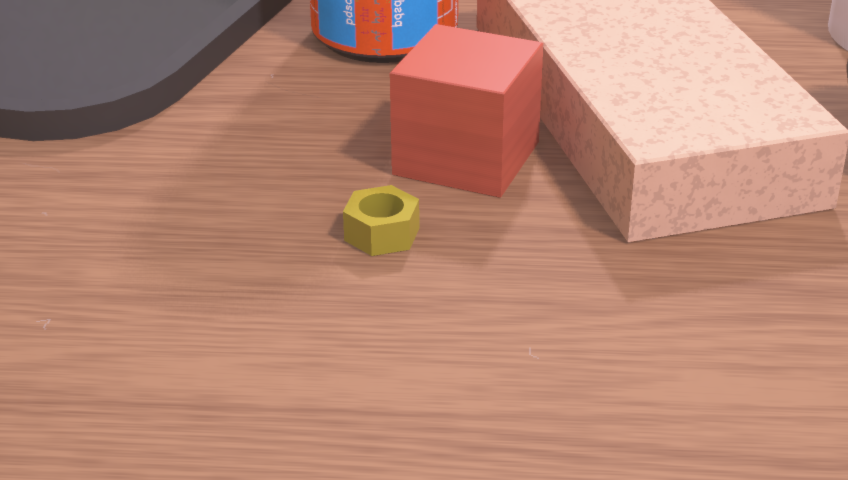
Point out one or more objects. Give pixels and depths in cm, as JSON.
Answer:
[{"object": "block", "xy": [466, 109], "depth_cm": 39.9}]

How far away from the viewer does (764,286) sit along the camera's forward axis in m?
0.374

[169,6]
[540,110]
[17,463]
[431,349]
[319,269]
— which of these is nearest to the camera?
[17,463]

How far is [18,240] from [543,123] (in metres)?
0.168

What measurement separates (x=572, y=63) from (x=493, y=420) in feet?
0.456

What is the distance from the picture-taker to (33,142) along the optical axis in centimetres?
44.1

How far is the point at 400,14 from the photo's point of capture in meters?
0.471

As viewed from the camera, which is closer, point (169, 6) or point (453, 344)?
point (453, 344)

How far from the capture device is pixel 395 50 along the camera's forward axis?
1.569 ft

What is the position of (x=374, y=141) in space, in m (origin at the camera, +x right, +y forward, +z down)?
(-0.016, 0.440, -0.031)

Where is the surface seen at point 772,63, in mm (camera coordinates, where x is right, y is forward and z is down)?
(107, 424, -54)

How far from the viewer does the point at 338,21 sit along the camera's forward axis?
1.565 feet

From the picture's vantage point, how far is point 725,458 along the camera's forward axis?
318 mm

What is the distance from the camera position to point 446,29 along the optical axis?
0.426m

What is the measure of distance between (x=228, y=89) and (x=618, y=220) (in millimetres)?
150

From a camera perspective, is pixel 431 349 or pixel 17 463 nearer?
pixel 17 463

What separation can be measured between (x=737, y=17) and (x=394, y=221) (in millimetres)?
197

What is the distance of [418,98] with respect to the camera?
0.403 meters
